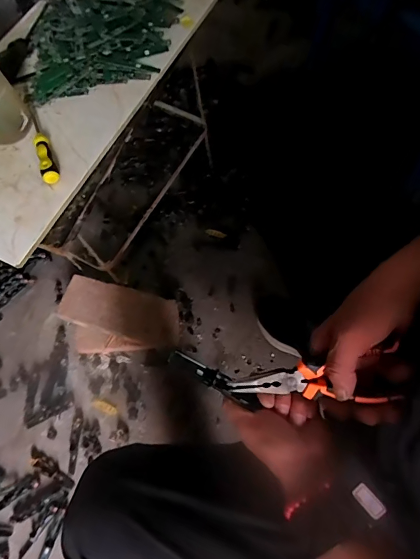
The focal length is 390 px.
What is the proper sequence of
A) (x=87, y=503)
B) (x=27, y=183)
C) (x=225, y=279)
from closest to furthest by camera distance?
(x=87, y=503) < (x=27, y=183) < (x=225, y=279)

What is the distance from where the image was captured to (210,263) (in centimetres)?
90.6

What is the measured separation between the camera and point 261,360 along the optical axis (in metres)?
0.831

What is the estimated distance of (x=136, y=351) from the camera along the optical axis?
2.797ft

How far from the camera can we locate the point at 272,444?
1.146 feet

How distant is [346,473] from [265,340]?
0.507 metres

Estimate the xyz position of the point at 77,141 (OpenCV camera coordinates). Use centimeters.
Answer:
(-18.4, -19.2, 53.3)

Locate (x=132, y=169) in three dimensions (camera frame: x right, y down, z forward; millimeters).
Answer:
(-203, -290, 1005)

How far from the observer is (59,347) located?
0.866m

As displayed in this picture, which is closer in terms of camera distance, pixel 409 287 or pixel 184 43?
pixel 409 287

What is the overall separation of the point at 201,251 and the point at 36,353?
0.431m

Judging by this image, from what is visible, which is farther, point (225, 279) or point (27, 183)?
point (225, 279)

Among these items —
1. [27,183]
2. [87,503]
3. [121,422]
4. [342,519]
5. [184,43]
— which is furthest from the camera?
[121,422]

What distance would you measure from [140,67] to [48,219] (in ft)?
0.892

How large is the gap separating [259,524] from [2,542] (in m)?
0.631

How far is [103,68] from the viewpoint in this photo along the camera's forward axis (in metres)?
0.561

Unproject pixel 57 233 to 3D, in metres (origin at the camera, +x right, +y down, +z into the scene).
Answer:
(-0.194, -0.060, 0.496)

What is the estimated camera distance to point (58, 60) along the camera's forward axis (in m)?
0.563

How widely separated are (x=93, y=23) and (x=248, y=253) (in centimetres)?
53.2

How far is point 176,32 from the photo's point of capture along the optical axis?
1.912 ft

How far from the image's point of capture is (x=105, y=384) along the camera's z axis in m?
0.828

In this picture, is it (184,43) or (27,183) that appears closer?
(27,183)
